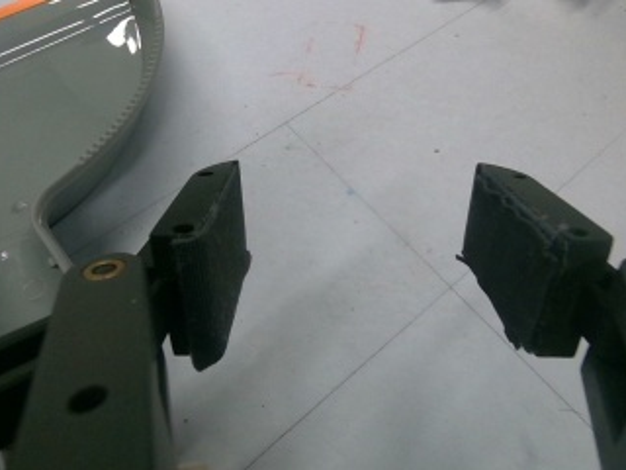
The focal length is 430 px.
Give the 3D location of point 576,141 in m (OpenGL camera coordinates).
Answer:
(0.107, 0.038, -0.167)

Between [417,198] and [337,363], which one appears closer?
[337,363]

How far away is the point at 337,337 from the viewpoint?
5.34 inches

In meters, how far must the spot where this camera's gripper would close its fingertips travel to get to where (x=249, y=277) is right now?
0.053

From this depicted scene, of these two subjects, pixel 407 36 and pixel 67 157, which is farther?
pixel 407 36

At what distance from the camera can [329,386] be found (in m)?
0.129

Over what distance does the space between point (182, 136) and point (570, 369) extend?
16.3 cm

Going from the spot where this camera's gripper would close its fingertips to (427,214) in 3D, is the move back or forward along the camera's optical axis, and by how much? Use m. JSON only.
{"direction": "forward", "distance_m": 0.047}

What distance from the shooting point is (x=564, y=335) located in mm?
80

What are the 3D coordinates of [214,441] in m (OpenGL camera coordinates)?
(-0.028, -0.060, -0.123)

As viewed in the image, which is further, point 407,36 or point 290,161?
point 407,36

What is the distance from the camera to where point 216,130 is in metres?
0.176

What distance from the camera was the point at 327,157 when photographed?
0.168m

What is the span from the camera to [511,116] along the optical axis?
17.4 cm

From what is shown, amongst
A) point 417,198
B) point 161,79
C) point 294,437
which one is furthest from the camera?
point 161,79

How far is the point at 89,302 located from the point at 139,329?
0.040 ft

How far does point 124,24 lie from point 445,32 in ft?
0.500

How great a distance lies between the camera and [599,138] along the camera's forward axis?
0.548ft

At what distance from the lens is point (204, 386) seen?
0.130 m

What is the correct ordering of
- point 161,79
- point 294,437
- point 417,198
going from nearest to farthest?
point 294,437 < point 417,198 < point 161,79

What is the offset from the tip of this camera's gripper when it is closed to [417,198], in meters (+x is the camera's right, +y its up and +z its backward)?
(0.030, 0.009, -0.050)

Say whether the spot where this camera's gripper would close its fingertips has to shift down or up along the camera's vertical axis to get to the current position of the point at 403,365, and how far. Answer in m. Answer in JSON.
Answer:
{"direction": "down", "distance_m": 0.045}

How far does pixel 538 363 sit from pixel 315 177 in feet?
0.326

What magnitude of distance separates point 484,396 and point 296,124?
122mm

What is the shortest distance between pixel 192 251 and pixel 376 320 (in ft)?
0.250

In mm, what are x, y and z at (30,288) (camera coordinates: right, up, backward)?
(-76, -15, -117)

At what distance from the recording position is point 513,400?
0.125 metres
